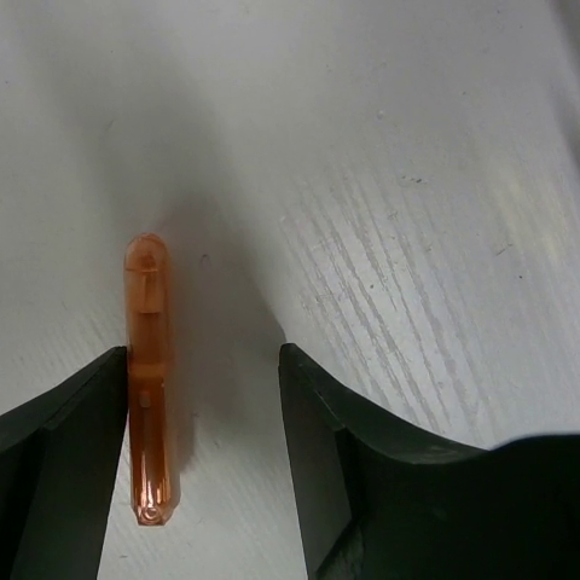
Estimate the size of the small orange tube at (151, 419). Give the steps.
Real size ≈ 8.5 cm
Opposite edges: (144, 234), (155, 524)
Apparent size = √((155 - 144)² + (524 - 234)²) = 290 px
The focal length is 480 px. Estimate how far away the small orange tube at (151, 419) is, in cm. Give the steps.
Depth = focal length · real size / apparent size = 480 · 8.5 / 290 = 14.1 cm
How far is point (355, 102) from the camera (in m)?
0.14
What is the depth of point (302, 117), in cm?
13.9
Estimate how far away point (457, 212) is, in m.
0.14
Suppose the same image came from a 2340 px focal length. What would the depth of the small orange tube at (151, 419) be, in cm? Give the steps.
Depth = focal length · real size / apparent size = 2340 · 8.5 / 290 = 68.6 cm
